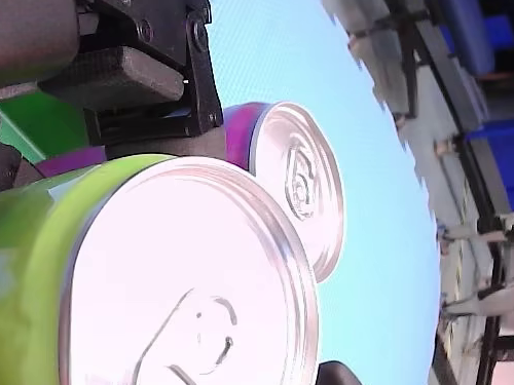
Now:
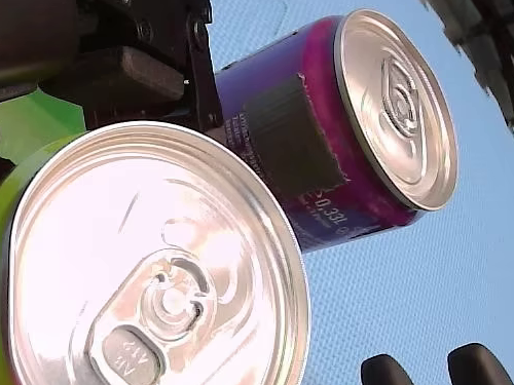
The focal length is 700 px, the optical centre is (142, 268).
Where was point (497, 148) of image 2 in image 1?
[384, 164]
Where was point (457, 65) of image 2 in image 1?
[357, 81]
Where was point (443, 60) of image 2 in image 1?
[343, 76]
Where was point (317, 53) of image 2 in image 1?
[233, 146]
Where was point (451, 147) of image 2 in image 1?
[340, 223]
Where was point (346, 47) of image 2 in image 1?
[261, 142]
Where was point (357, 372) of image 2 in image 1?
hidden
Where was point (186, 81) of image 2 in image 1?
moved
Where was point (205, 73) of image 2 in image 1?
on the gripper
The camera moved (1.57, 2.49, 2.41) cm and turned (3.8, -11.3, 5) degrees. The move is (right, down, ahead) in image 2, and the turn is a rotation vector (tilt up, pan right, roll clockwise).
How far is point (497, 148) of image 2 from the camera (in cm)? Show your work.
Match in image 1: (384, 164)
Lens distortion: too large to triangulate
Estimated depth: about 53.1 cm
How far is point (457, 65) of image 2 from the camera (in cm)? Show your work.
Match in image 1: (357, 81)
Lens distortion: too large to triangulate
Estimated depth: about 51.4 cm
